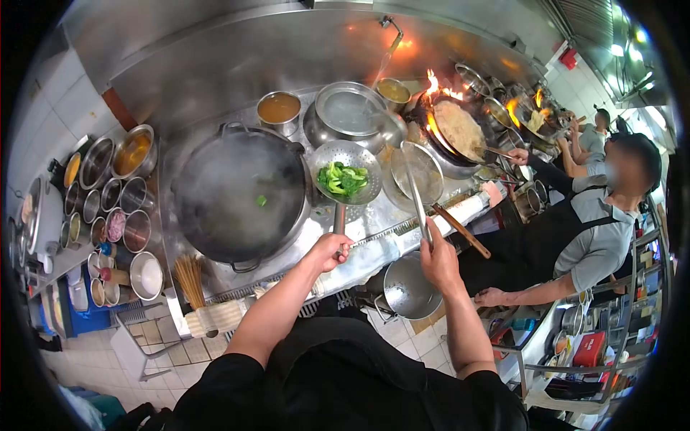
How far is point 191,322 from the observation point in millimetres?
545

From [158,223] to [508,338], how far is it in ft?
6.29

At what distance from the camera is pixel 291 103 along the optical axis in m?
0.88

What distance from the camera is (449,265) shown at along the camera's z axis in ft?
1.40

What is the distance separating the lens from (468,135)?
3.137ft

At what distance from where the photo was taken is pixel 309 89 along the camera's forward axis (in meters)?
1.00

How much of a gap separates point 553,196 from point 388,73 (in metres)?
1.45

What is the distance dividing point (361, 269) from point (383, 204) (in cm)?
32.5

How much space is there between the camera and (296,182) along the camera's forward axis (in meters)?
0.68

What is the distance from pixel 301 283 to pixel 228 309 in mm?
363

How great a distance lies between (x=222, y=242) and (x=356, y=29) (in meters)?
1.25

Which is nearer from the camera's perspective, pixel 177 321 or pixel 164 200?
pixel 177 321

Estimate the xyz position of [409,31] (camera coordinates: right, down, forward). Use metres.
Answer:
(0.415, -1.130, 1.084)

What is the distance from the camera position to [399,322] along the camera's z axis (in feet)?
4.57

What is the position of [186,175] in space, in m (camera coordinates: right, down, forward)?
(-0.501, -0.089, 0.563)

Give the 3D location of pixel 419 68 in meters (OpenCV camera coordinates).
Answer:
(0.487, -0.892, 1.203)

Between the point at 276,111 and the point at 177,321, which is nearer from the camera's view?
the point at 177,321

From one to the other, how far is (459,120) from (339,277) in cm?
94.8

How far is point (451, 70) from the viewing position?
1.21m

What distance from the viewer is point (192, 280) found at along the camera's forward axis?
0.58 m
